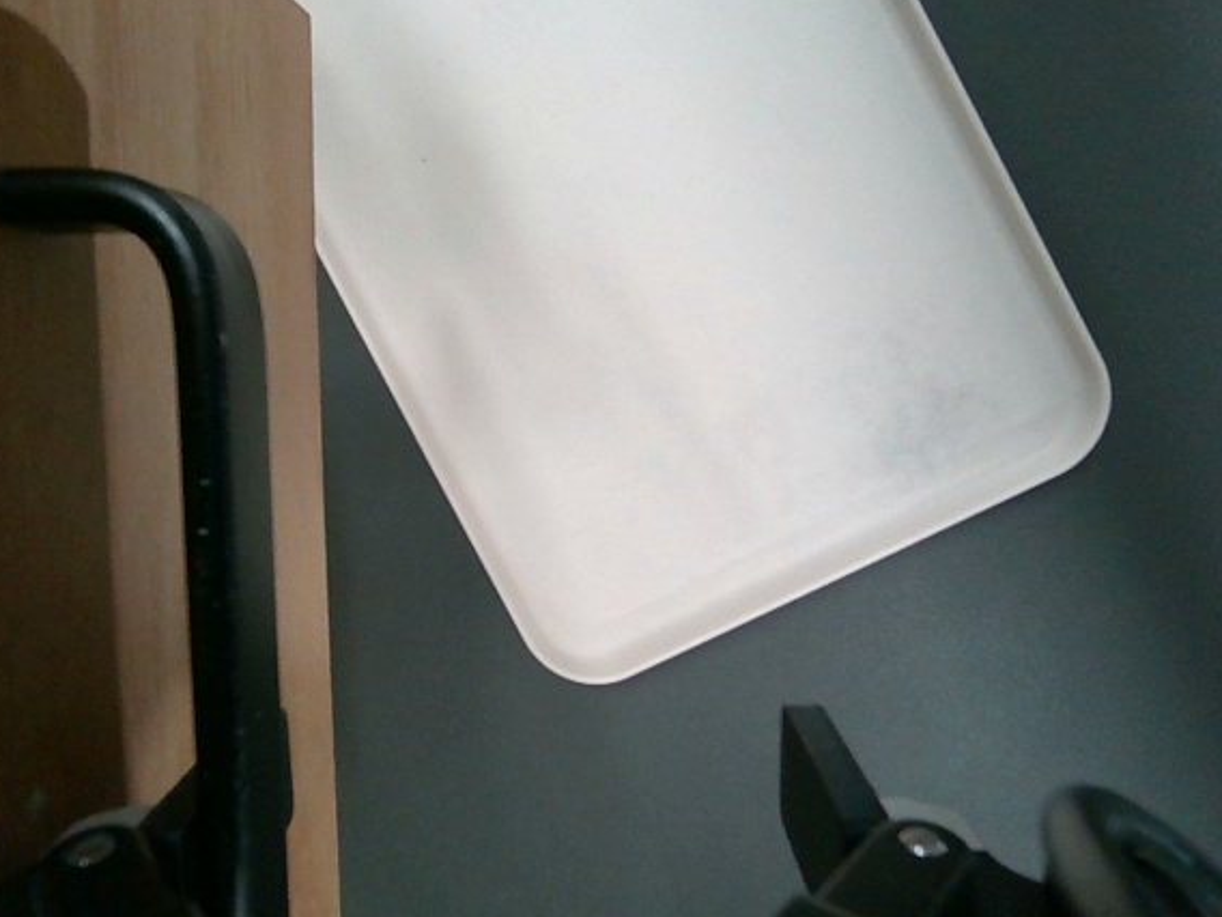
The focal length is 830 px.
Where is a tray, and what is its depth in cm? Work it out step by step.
Position in the image: (687, 261)
Endpoints: (363, 336), (939, 48)
Size in the image = √((939 - 363)² + (336 - 48)²) = 644 px
Physical size ≈ 27.1 cm
Depth = focal length · physical size / size in the image = 830 · 27.1 / 644 = 34.9 cm
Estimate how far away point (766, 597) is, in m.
0.365
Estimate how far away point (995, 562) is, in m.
0.351
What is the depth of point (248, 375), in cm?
11.0
